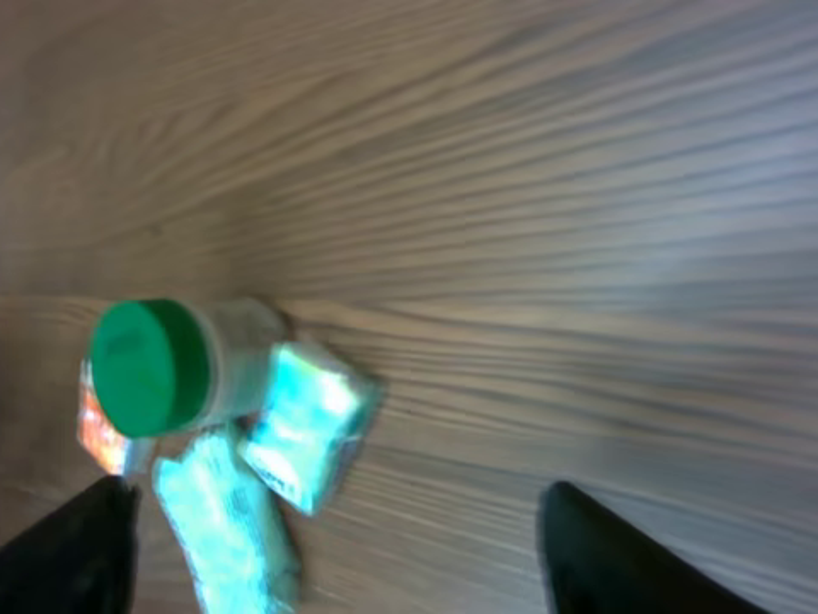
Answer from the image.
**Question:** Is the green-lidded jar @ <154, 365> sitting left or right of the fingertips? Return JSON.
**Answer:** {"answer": "left"}

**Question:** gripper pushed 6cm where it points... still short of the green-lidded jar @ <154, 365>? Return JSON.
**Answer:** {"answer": true}

